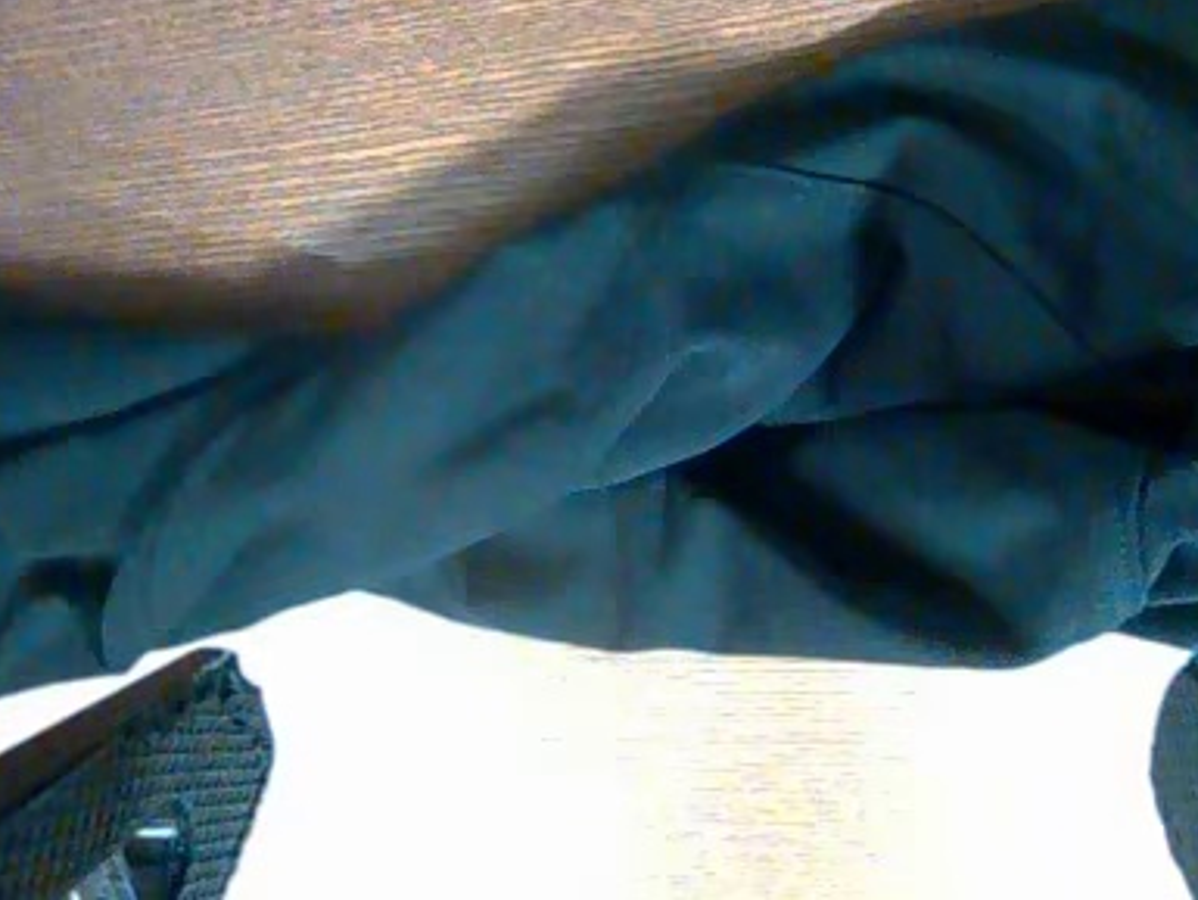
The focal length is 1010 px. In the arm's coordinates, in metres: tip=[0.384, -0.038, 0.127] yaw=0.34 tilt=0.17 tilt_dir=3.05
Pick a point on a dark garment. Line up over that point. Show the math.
Dark garment: at (987, 375)
Spot straight below the gripper: (793, 332)
Error right in the picture: about 0.037 m
Error up in the picture: about -0.006 m
Picture right, in the arm's axes = (cos(yaw), sin(yaw)) = (cos(0.34), sin(0.34)) = (0.943, 0.333)
Picture up, in the arm's axes = (-sin(yaw), cos(yaw)) = (-0.333, 0.943)
Move = error right * picture right + error up * picture up = 0.037 * (0.943, 0.333) + (-0.006) * (-0.333, 0.943) = (0.037, 0.007) m
New position = tip + move = (0.384, -0.038) + (0.037, 0.007) = (0.421, -0.031) m
Length of the move = sqrt(0.037^2 + 0.007^2) = 0.038 m
Already lined up (within 0.02 m)? 0.038 >= 0.02, so no
